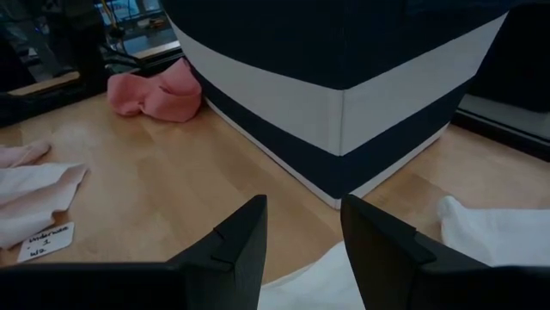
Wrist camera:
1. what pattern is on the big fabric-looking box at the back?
wide navy and white stripes
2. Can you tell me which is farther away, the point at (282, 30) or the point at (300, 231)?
point at (300, 231)
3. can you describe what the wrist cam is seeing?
Two dark gripper fingers over a light wood surface with white and pink cloth around, a bunched pink cloth further back, and a large striped bin behind.
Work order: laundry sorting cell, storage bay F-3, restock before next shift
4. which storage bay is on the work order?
The work order lists storage bay F-3.
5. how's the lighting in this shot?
fairly dim
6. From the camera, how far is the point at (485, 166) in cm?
33.2
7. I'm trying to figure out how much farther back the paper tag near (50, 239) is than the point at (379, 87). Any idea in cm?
8.0
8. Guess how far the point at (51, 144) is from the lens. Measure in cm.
44.9
